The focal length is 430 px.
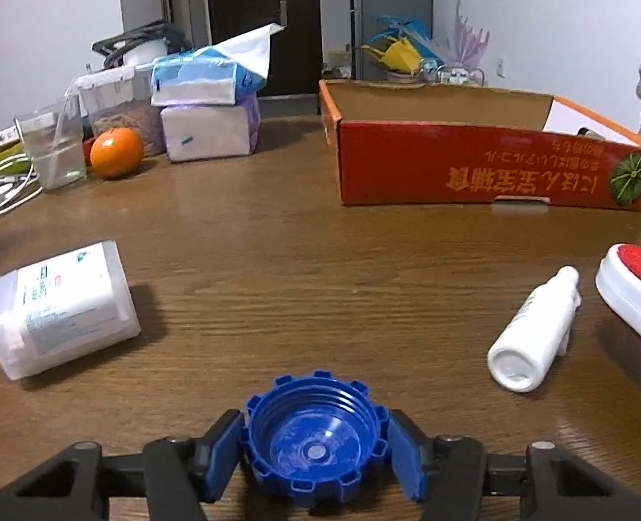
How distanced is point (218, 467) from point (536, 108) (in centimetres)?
58.8

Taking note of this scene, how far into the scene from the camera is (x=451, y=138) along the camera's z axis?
31.1 centimetres

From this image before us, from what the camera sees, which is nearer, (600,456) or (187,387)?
(600,456)

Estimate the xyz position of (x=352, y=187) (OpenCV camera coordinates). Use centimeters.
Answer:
(2.5, -5.8, 33.4)

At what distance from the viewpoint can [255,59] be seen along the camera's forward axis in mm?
465

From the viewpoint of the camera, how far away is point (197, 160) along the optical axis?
0.474m

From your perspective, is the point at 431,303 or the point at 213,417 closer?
the point at 213,417

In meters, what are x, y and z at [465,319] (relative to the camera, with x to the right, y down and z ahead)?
(0.080, 0.031, 0.224)

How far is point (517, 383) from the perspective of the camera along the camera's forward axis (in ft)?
0.569

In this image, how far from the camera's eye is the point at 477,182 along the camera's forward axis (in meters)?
0.333

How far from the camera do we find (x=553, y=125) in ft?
1.657

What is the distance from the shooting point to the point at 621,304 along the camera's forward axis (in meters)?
0.161

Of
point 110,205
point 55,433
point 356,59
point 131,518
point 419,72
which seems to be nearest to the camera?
point 131,518

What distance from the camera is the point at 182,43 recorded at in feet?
1.633

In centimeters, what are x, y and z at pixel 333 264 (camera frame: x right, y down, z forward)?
(0.9, 0.3, 27.3)

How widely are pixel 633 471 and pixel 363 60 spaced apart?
3.085 meters

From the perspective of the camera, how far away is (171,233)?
0.324 metres

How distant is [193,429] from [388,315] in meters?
0.118

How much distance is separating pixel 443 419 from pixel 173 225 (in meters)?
0.258

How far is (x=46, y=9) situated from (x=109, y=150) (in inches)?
104.23

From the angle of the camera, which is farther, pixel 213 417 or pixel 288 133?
pixel 288 133

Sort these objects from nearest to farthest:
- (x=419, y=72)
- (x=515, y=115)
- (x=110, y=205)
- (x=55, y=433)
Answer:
(x=55, y=433)
(x=110, y=205)
(x=515, y=115)
(x=419, y=72)

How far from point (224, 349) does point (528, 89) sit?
1710 mm
